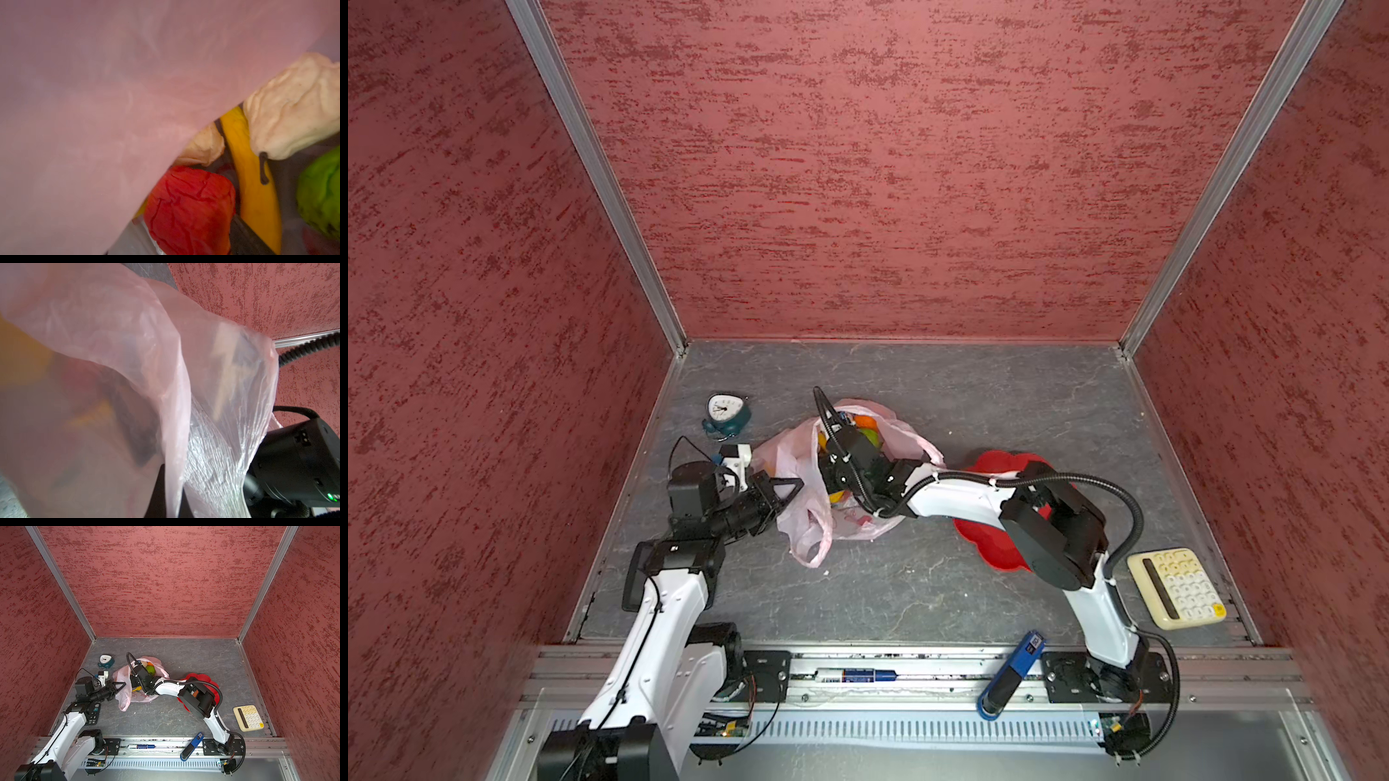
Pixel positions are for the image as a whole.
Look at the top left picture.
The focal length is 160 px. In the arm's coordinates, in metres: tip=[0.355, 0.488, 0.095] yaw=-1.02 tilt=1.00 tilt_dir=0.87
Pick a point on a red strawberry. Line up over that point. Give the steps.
Red strawberry: at (189, 219)
Where the gripper would land: (179, 225)
Offset right in the image ≈ 0.007 m
Offset up in the image ≈ 0.004 m
Image right, in the arm's axes = (cos(yaw), sin(yaw)) = (cos(-1.02), sin(-1.02)) = (0.523, -0.852)
Image up, in the arm's axes = (-sin(yaw), cos(yaw)) = (0.852, 0.523)
Move = offset right × image right + offset up × image up = 0.007 × (0.523, -0.852) + 0.004 × (0.852, 0.523) = (0.007, -0.004) m
Target = tip + move = (0.355, 0.488) + (0.007, -0.004) = (0.362, 0.484) m
Distance to move = √(0.007² + (-0.004)²) = 0.008 m
Already lined up (within 0.02 m)? 0.008 < 0.02, so yes
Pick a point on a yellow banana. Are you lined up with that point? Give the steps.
Yellow banana: at (255, 194)
Where the gripper would land: (179, 225)
Offset right in the image ≈ 0.052 m
Offset up in the image ≈ 0.018 m
Image right, in the arm's axes = (cos(yaw), sin(yaw)) = (cos(-1.02), sin(-1.02)) = (0.523, -0.852)
Image up, in the arm's axes = (-sin(yaw), cos(yaw)) = (0.852, 0.523)
Move = offset right × image right + offset up × image up = 0.052 × (0.523, -0.852) + 0.018 × (0.852, 0.523) = (0.043, -0.035) m
Target = tip + move = (0.355, 0.488) + (0.043, -0.035) = (0.398, 0.453) m
Distance to move = √(0.043² + (-0.035)²) = 0.055 m
Lined up (within 0.02 m)? 0.055 ≥ 0.02, so no
